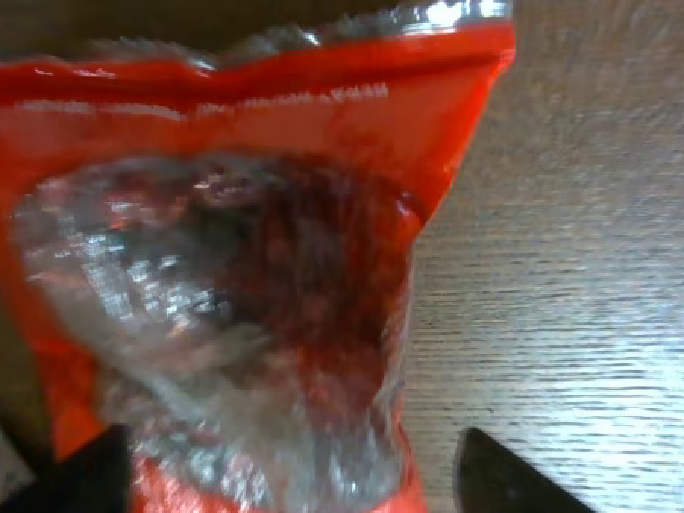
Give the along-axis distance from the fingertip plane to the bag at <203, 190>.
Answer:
The approach depth from the fingertips to the bag at <203, 190> is about 1.6 cm.
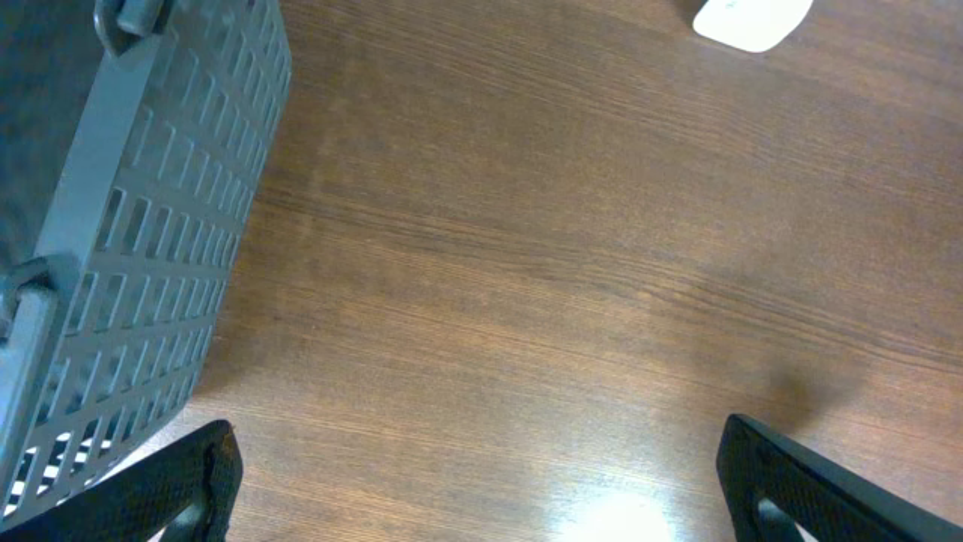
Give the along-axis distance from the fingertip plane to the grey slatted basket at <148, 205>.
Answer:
The approach depth from the fingertips to the grey slatted basket at <148, 205> is about 15.6 cm.
